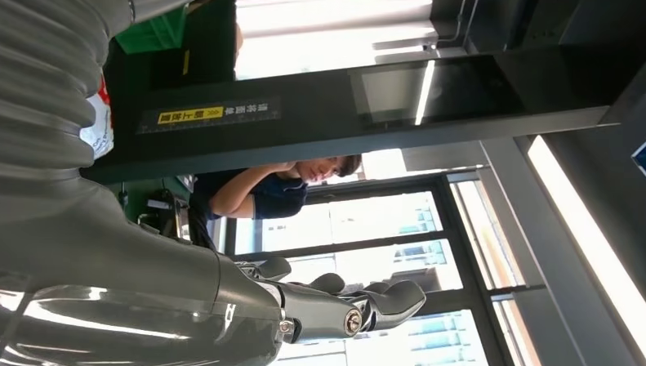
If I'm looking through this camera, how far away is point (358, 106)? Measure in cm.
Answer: 48.6 cm
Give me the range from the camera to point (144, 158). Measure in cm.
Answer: 47.0 cm
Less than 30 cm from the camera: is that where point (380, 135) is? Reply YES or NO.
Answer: NO
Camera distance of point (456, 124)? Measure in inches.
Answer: 18.1 in
